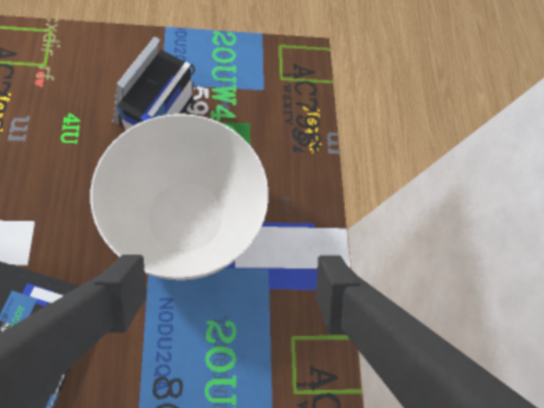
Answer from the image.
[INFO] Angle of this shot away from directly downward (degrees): 23
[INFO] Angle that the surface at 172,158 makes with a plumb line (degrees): 40
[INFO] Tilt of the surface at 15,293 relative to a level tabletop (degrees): 0
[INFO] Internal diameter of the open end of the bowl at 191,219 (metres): 0.141
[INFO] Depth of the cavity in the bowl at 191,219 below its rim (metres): 0.067
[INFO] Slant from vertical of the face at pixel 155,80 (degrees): 90
